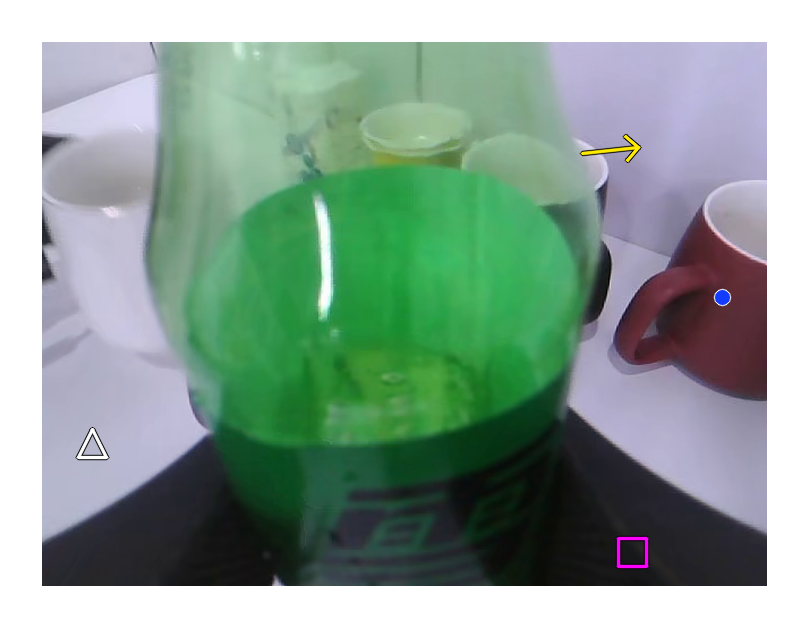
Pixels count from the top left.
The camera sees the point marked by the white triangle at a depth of 0.27 m.
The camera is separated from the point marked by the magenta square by 0.06 m.
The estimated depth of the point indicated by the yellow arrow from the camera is 0.35 m.
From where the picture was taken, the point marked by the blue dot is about 0.25 m away.
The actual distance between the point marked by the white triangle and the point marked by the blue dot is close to 0.30 m.
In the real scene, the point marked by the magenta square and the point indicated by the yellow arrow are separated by 0.34 m, point to point.
